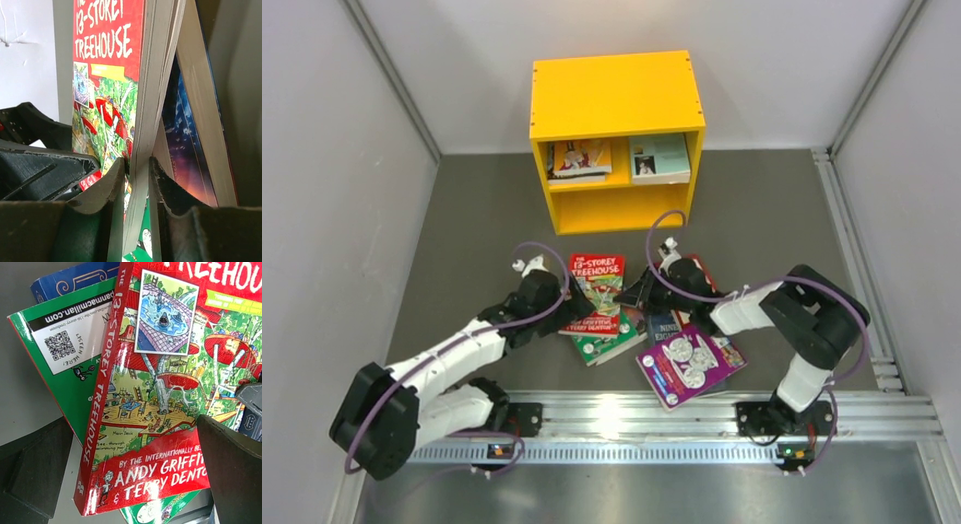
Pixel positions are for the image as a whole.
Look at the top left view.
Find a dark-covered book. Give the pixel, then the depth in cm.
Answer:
(187, 136), 13.1 cm

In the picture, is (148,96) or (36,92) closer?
(148,96)

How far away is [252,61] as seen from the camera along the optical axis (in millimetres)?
116

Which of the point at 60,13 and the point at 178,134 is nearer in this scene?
the point at 178,134

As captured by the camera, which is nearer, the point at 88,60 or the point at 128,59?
the point at 128,59

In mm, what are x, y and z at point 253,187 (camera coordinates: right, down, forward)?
(74, 34, 125)

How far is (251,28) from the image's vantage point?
0.115 metres

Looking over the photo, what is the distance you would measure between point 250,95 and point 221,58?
0.032 metres

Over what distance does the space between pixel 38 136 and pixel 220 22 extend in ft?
0.789

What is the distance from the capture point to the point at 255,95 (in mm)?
117

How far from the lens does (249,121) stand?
0.402 feet

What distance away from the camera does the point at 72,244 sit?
1.40 inches

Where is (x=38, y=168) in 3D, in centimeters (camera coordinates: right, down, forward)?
(-7.7, 3.1, 18.2)

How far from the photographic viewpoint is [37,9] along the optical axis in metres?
0.553

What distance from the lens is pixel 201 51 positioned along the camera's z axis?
138mm

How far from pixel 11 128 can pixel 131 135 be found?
184mm

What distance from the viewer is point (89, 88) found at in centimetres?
17.0
